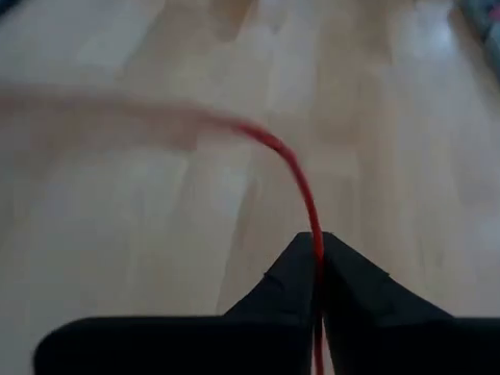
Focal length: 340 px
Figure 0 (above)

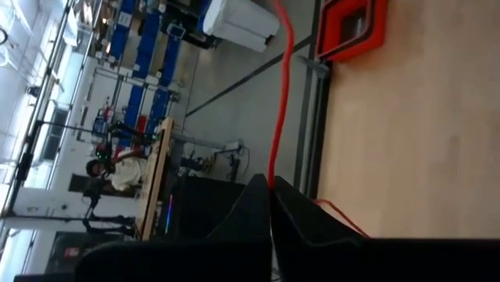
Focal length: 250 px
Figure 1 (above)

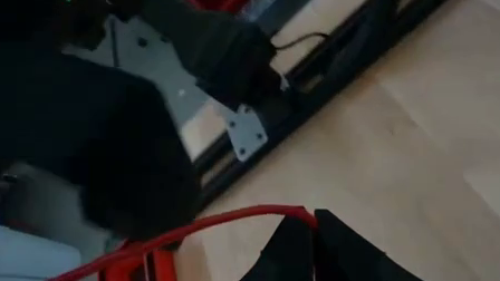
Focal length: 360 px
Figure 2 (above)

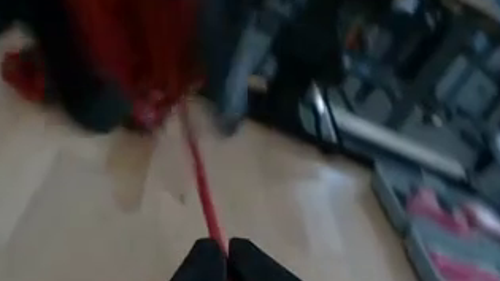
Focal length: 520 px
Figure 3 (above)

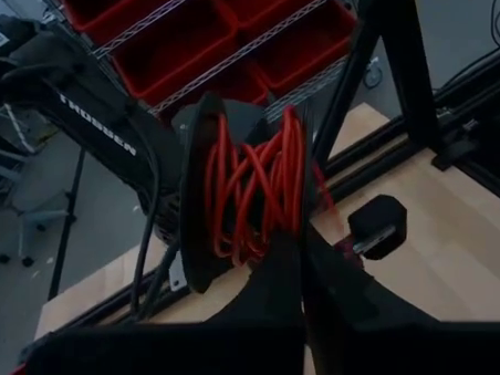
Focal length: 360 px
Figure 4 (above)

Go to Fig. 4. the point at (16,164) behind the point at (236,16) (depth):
39.4 inches.
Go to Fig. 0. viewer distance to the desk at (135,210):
8.9 inches.
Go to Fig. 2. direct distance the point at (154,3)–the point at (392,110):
10.4 inches.
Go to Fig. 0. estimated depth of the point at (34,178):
9.2 inches.
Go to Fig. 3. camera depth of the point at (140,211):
16.9 inches.
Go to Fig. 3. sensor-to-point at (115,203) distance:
16.5 inches.
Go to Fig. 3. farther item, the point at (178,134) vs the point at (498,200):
The point at (498,200).
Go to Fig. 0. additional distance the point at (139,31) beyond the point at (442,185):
2.9 inches.
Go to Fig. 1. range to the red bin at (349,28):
18.2 inches.
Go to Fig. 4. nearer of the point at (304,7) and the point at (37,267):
The point at (304,7).
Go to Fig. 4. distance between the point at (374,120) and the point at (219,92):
54.4 inches.
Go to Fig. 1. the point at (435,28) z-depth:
13.2 inches.
